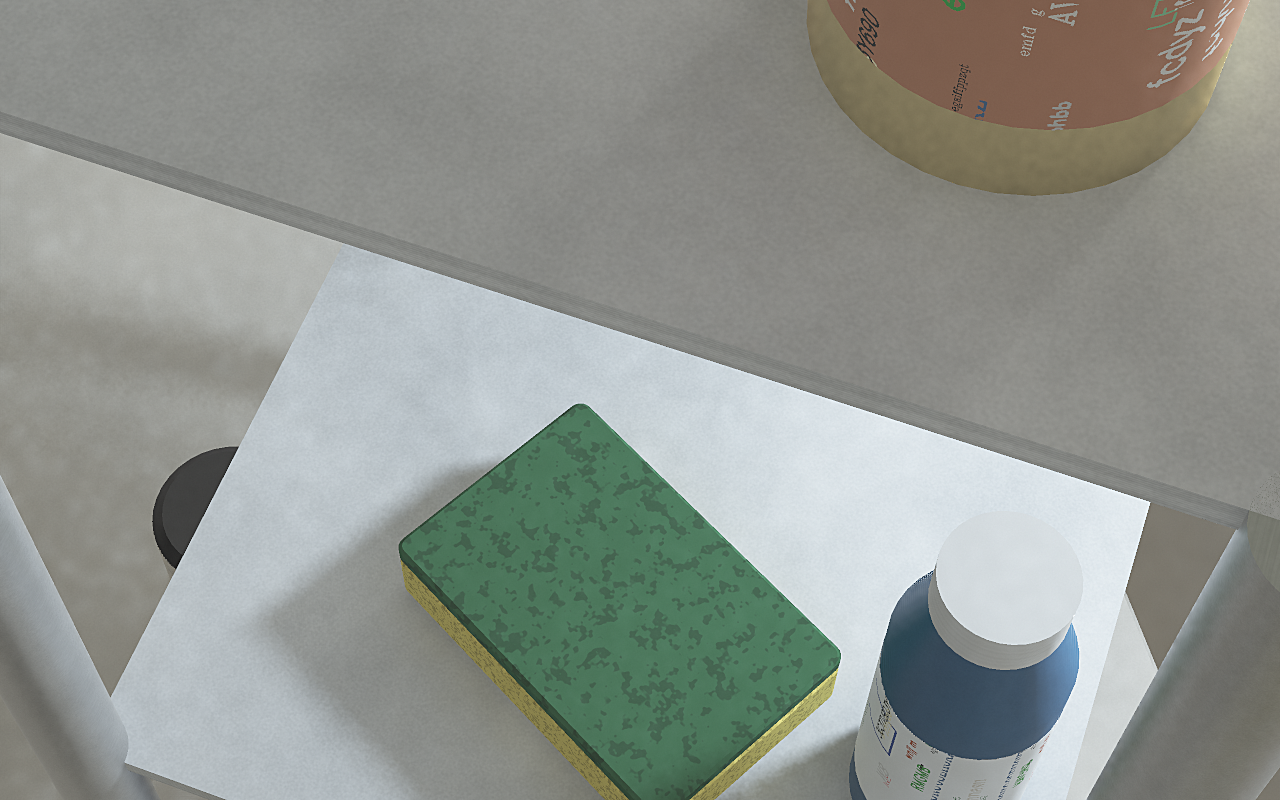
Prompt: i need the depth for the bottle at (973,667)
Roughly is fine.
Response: ~0.47 m.

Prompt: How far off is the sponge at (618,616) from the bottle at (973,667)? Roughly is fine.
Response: ~0.12 m.

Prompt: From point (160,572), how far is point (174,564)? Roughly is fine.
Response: ~0.15 m.

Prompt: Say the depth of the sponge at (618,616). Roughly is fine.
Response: ~0.56 m.

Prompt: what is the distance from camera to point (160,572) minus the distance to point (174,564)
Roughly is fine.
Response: ~0.14 m.

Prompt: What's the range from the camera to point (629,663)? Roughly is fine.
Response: ~0.56 m.

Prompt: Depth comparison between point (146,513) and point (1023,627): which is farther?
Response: Point (146,513).

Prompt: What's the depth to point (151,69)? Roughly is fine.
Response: ~0.31 m.

